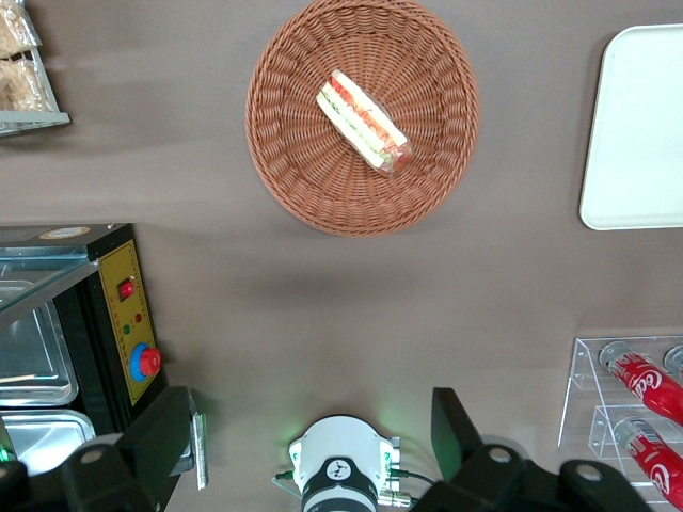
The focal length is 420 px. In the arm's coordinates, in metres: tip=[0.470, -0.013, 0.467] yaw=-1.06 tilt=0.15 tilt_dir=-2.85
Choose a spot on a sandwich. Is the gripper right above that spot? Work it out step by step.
Sandwich: pixel (363, 121)
Going straight down, the gripper lands at: (343, 201)
Gap right in the image ~ 0.026 m
Gap up in the image ~ 0.108 m
Image right, in the arm's axes = (cos(yaw), sin(yaw)) = (cos(-1.06), sin(-1.06)) = (0.489, -0.872)
Image up, in the arm's axes = (-sin(yaw), cos(yaw)) = (0.872, 0.489)
Move = gap right * image right + gap up * image up = 0.026 * (0.489, -0.872) + 0.108 * (0.872, 0.489) = (0.107, 0.030) m
Goal = tip + move = (0.470, -0.013) + (0.107, 0.030) = (0.577, 0.017) m
Distance to move = sqrt(0.107**2 + 0.030**2) = 0.111 m
Lined up (within 0.02 m)? 0.111 >= 0.02, so no
